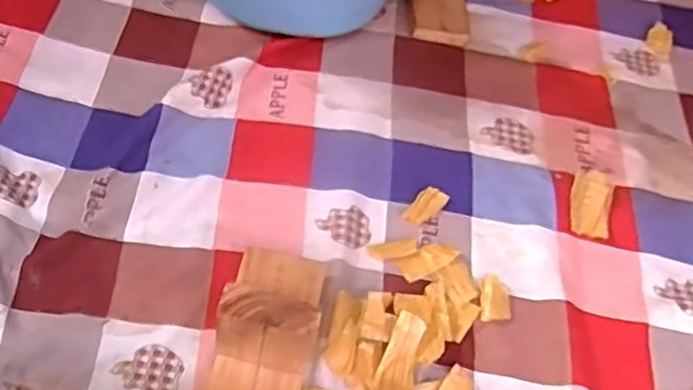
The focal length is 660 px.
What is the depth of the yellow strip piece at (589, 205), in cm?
61.9
